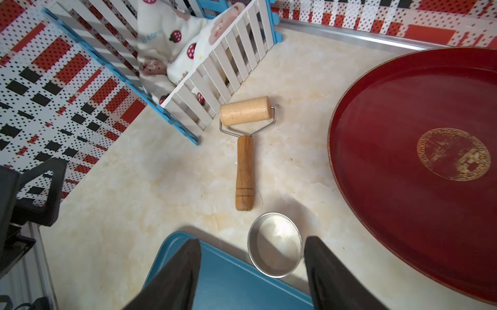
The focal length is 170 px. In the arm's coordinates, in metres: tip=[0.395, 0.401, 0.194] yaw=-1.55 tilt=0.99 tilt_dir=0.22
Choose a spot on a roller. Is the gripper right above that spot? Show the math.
Roller: at (252, 110)
Where the gripper would land: (287, 253)
Offset right in the image ≈ -0.038 m
Offset up in the image ≈ 0.215 m
Image right, in the arm's axes = (cos(yaw), sin(yaw)) = (cos(-1.55), sin(-1.55)) = (0.021, -1.000)
Image up, in the arm's axes = (-sin(yaw), cos(yaw)) = (1.000, 0.021)
Move = offset right × image right + offset up × image up = -0.038 × (0.021, -1.000) + 0.215 × (1.000, 0.021) = (0.214, 0.043) m
Target = tip + move = (0.395, 0.401) + (0.214, 0.043) = (0.609, 0.444) m
Distance to move = √(0.214² + 0.043²) = 0.218 m
Lined up (within 0.02 m)? 0.218 ≥ 0.02, so no
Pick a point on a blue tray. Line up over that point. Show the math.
Blue tray: at (232, 286)
Where the gripper would land: (287, 253)
Offset right in the image ≈ -0.081 m
Offset up in the image ≈ -0.040 m
Image right, in the arm's axes = (cos(yaw), sin(yaw)) = (cos(-1.55), sin(-1.55)) = (0.021, -1.000)
Image up, in the arm's axes = (-sin(yaw), cos(yaw)) = (1.000, 0.021)
Move = offset right × image right + offset up × image up = -0.081 × (0.021, -1.000) + (-0.040) × (1.000, 0.021) = (-0.042, 0.080) m
Target = tip + move = (0.395, 0.401) + (-0.042, 0.080) = (0.353, 0.481) m
Distance to move = √((-0.042)² + 0.080²) = 0.090 m
Lined up before moving (within 0.02 m)? 0.090 ≥ 0.02, so no
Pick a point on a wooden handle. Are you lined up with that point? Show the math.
Wooden handle: at (246, 186)
Where the gripper would land: (287, 253)
Offset right in the image ≈ -0.053 m
Offset up in the image ≈ 0.086 m
Image right, in the arm's axes = (cos(yaw), sin(yaw)) = (cos(-1.55), sin(-1.55)) = (0.021, -1.000)
Image up, in the arm's axes = (-sin(yaw), cos(yaw)) = (1.000, 0.021)
Move = offset right × image right + offset up × image up = -0.053 × (0.021, -1.000) + 0.086 × (1.000, 0.021) = (0.085, 0.055) m
Target = tip + move = (0.395, 0.401) + (0.085, 0.055) = (0.480, 0.456) m
Distance to move = √(0.085² + 0.055²) = 0.101 m
Lined up (within 0.02 m)? 0.101 ≥ 0.02, so no
